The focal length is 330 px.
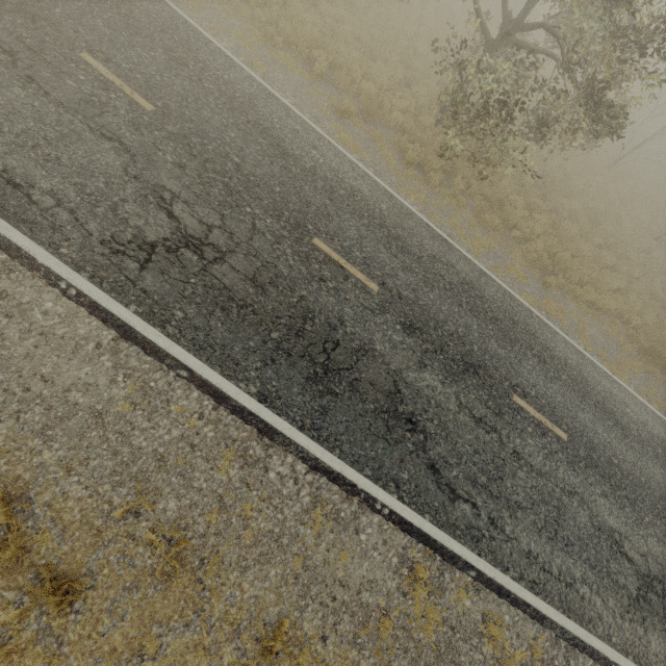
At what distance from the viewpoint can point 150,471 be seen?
4.45 metres

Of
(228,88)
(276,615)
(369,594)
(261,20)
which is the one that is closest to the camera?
(276,615)

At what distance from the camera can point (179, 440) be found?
187 inches

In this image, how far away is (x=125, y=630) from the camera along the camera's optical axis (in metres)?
3.75

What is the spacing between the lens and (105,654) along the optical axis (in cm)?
361

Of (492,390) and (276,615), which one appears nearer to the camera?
(276,615)

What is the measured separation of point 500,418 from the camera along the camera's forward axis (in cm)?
733

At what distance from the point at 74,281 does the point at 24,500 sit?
288 cm

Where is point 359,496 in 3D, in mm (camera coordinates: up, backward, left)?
(-2682, -5449, -434)

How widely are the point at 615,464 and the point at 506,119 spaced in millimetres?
9175

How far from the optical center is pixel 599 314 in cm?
1218

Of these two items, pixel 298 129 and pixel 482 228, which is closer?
pixel 298 129

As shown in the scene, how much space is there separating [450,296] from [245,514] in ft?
21.6

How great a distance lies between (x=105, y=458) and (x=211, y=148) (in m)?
6.12

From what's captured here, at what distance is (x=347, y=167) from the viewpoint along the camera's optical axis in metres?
8.95

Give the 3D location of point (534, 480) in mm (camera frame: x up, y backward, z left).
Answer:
(-3107, -7027, -4249)

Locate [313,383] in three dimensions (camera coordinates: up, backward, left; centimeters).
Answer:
(-88, -580, 34)

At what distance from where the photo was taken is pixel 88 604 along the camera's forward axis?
3.71m

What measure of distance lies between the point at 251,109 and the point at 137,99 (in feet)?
8.33

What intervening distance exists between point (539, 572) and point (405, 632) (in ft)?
9.94

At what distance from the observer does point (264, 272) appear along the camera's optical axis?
6.27 meters

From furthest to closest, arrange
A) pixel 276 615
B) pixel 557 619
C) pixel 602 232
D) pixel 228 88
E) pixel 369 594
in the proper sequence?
1. pixel 602 232
2. pixel 228 88
3. pixel 557 619
4. pixel 369 594
5. pixel 276 615

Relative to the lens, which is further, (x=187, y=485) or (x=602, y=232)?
(x=602, y=232)
